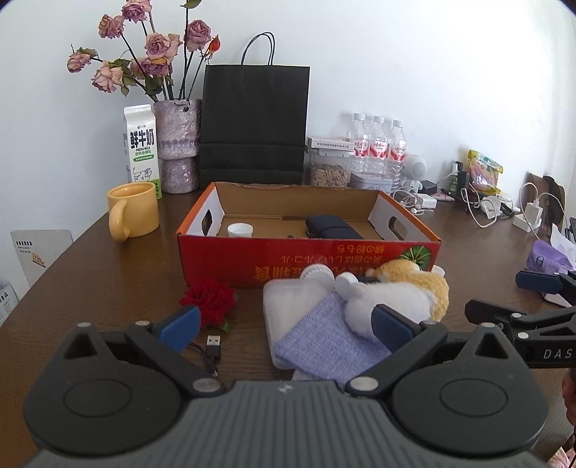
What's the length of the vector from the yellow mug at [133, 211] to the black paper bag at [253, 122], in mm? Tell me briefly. The distance is about 349 mm.
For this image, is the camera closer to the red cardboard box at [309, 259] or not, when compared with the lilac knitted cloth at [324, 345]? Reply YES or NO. NO
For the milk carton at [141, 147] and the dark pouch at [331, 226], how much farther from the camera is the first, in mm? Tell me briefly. Roughly 99 mm farther from the camera.
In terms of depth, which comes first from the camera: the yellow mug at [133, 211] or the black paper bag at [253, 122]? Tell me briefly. The yellow mug, by the look of it.
